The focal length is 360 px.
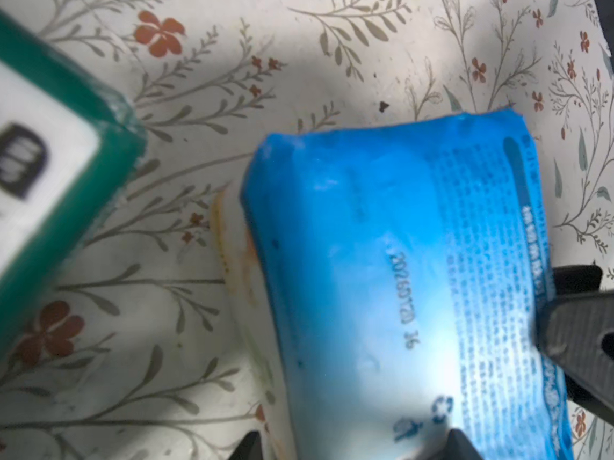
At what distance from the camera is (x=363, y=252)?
78mm

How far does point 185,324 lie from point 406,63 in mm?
146

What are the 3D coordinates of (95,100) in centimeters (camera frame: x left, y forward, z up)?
(3.5, 6.7, 2.0)

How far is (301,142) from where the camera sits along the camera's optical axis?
0.078 metres

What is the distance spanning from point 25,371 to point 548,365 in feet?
0.463

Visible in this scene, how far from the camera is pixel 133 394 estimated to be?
0.114 m

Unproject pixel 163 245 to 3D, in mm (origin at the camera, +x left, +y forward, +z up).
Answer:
(44, 120, -5)

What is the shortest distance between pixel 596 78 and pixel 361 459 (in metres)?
0.335

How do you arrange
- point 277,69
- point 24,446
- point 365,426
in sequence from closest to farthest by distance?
point 365,426 → point 24,446 → point 277,69

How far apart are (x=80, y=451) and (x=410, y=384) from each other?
0.307ft

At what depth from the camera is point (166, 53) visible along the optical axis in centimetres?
12.4

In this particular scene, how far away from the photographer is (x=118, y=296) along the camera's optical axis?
0.374ft

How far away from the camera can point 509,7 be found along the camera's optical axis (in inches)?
8.56

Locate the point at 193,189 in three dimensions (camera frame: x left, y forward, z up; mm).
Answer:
(36, 125, 12)

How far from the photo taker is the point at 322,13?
153 millimetres

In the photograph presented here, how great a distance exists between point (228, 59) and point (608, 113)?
316 mm

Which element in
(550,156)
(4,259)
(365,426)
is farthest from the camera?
(550,156)

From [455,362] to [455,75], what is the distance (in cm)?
15.8

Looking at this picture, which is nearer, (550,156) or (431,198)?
(431,198)

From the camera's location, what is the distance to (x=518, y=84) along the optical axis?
21.8 centimetres

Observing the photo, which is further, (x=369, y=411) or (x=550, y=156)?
(x=550, y=156)

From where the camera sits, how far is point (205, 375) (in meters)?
0.123

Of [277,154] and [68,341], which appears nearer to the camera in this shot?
[277,154]
